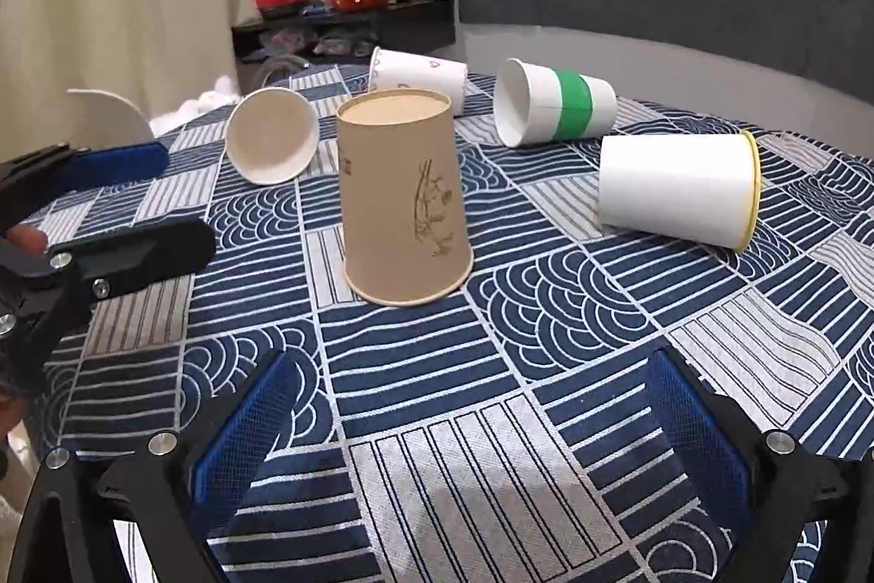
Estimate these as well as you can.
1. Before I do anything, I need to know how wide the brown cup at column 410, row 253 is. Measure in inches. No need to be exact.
My estimate is 2 inches.
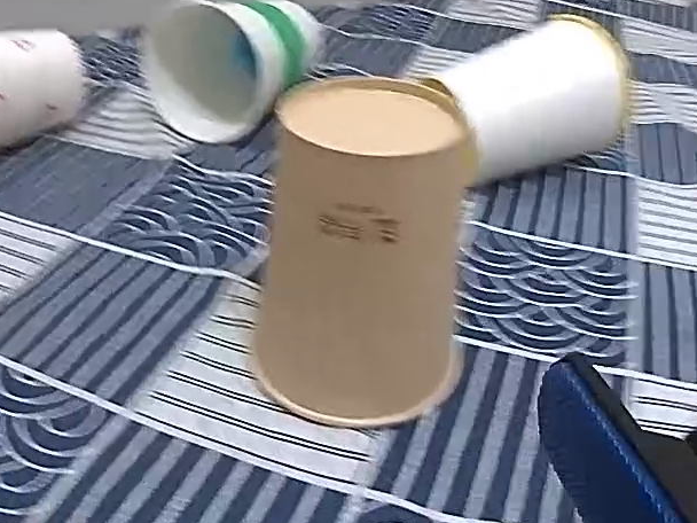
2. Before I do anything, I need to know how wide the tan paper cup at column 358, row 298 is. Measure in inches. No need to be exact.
My estimate is 2 inches.
